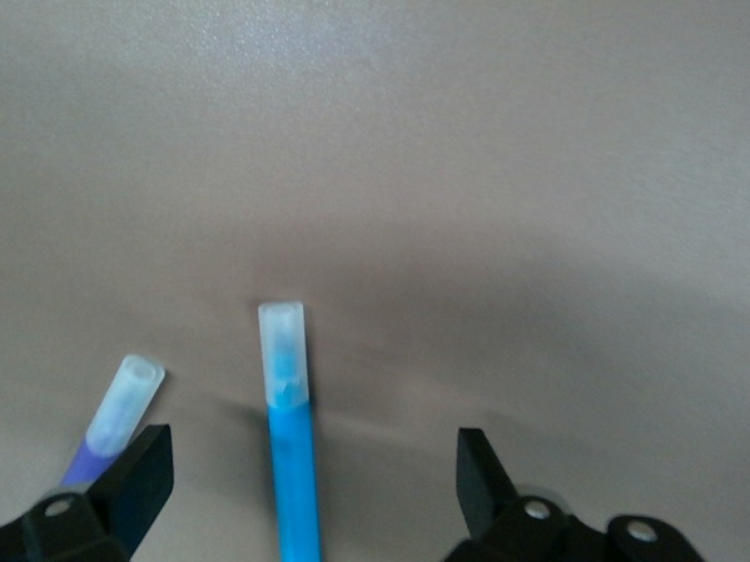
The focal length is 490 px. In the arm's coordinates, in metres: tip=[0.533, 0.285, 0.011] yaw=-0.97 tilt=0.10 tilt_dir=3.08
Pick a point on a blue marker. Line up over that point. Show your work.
Blue marker: at (287, 393)
Where the gripper would land: (326, 412)
Gap right in the image ≈ -0.013 m
Gap up in the image ≈ 0.011 m
Image right, in the arm's axes = (cos(yaw), sin(yaw)) = (cos(-0.97), sin(-0.97)) = (0.565, -0.825)
Image up, in the arm's axes = (-sin(yaw), cos(yaw)) = (0.825, 0.565)
Move = gap right × image right + gap up × image up = -0.013 × (0.565, -0.825) + 0.011 × (0.825, 0.565) = (0.002, 0.017) m
Goal = tip + move = (0.533, 0.285) + (0.002, 0.017) = (0.535, 0.302) m
Distance to move = √(0.002² + 0.017²) = 0.017 m
Lined up before moving (within 0.02 m)? 0.017 < 0.02, so yes
